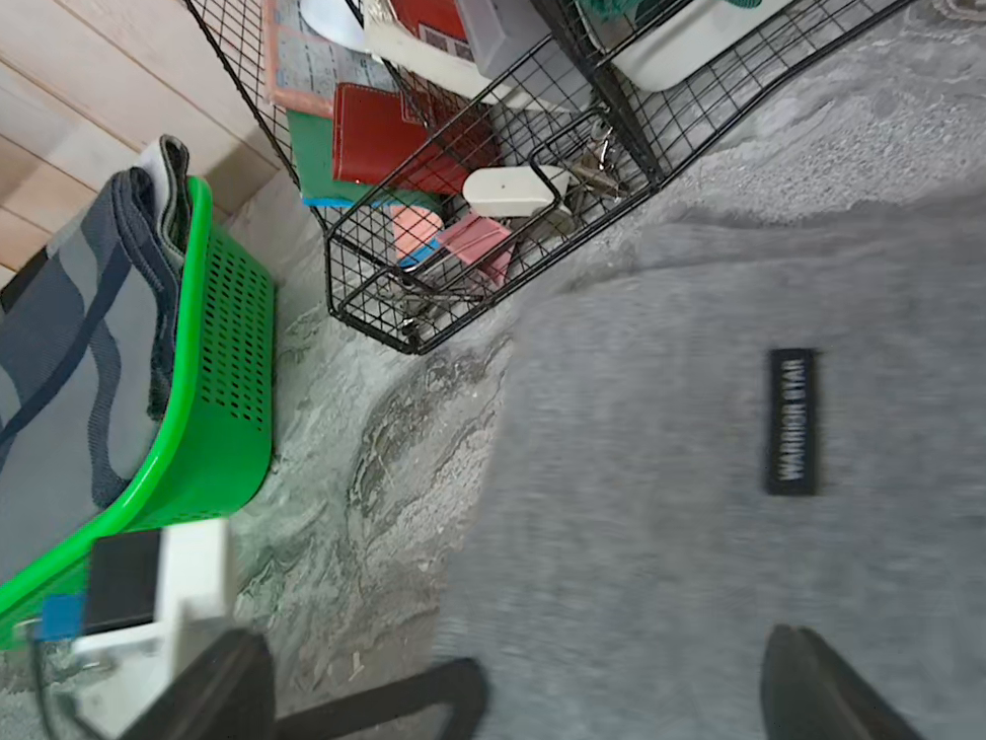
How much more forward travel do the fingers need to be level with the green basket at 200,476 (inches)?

10.6

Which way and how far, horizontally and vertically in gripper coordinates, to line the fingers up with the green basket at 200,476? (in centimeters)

left: 21.0 / down: 20.8

